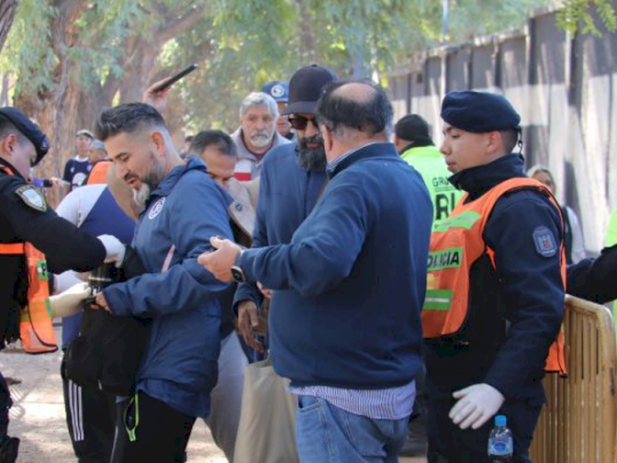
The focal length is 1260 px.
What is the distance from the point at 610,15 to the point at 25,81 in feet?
34.5

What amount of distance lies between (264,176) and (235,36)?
618 inches

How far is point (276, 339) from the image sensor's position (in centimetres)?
409

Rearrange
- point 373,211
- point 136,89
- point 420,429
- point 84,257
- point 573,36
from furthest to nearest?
1. point 136,89
2. point 573,36
3. point 420,429
4. point 84,257
5. point 373,211

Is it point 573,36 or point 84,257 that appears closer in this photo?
point 84,257

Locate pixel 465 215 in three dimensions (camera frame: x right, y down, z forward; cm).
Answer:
(55, -6, 447)

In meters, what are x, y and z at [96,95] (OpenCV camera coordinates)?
(-4.98, -3.21, 29.60)

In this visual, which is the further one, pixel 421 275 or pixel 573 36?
pixel 573 36

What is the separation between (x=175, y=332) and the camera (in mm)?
4814

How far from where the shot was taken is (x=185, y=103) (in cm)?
3924

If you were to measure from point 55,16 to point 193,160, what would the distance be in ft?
46.3

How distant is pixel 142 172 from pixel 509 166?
1426mm

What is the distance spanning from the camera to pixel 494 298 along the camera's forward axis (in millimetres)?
4426

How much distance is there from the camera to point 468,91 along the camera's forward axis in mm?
4690

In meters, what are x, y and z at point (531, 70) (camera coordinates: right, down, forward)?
(3.10, -2.25, 17.72)

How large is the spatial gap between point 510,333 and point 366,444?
66cm

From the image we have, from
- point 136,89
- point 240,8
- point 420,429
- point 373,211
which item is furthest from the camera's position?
point 136,89

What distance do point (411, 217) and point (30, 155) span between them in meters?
1.77

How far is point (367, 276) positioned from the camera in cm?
392

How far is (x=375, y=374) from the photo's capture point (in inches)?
154

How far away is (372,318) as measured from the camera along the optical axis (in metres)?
3.92

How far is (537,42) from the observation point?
57.2 ft

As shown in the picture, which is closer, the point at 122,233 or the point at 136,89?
the point at 122,233
